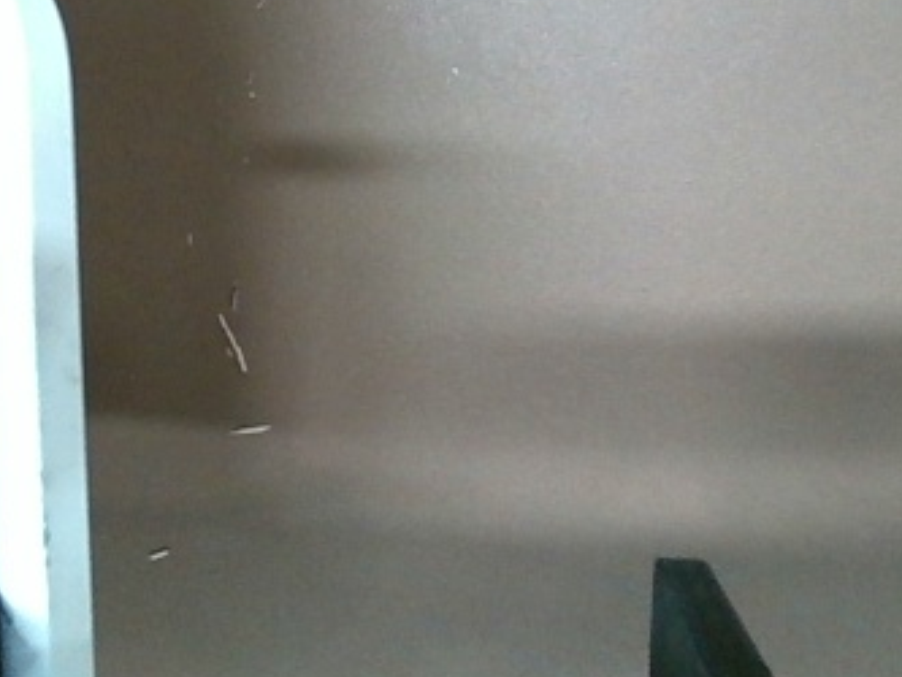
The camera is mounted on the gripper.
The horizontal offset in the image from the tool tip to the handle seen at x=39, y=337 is 3.5cm left.
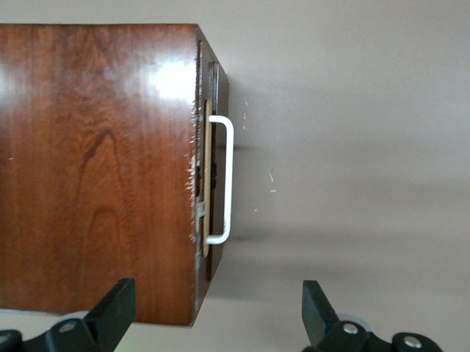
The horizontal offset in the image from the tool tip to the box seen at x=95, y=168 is 15.1cm left.
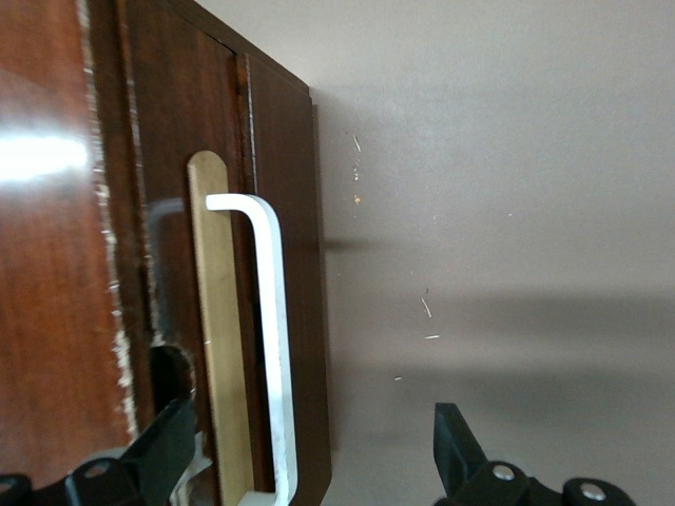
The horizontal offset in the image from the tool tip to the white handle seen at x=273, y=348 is 2.1cm left.
